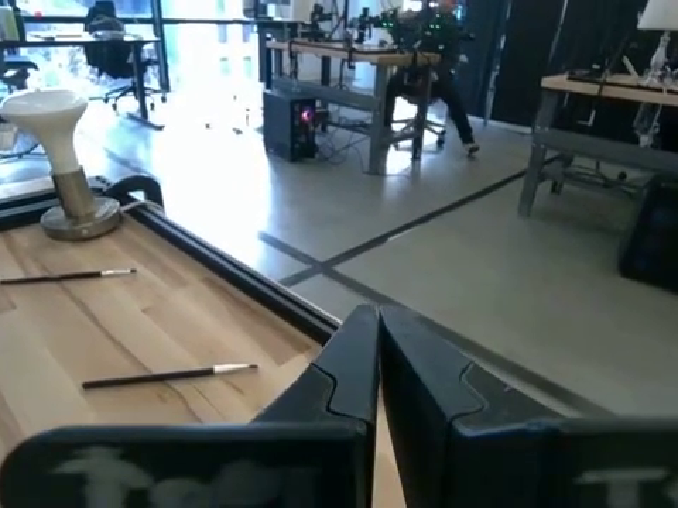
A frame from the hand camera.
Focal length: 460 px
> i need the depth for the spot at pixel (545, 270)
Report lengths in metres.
2.25m
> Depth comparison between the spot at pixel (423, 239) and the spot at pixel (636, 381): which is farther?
The spot at pixel (423, 239)
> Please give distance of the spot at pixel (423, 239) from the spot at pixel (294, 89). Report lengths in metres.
1.82m
